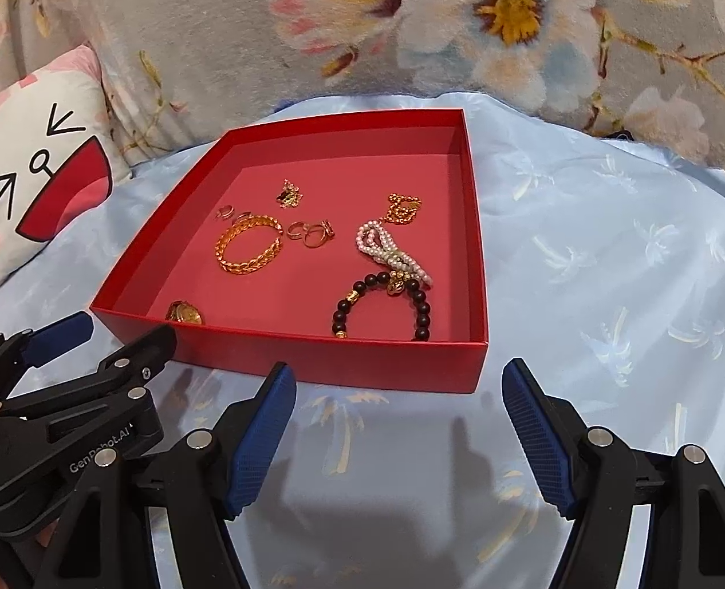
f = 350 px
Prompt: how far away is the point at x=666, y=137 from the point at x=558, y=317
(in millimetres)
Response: ~320mm

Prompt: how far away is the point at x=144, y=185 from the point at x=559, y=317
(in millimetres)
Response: ~497mm

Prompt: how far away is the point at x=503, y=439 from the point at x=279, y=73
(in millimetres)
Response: ~438mm

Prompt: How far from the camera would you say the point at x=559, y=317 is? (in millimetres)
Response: ~188mm

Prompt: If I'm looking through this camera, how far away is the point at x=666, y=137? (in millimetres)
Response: ~271mm

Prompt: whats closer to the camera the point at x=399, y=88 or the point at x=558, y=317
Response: the point at x=558, y=317

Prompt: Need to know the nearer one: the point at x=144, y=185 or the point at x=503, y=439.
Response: the point at x=503, y=439

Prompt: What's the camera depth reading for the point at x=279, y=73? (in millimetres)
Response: ~367mm

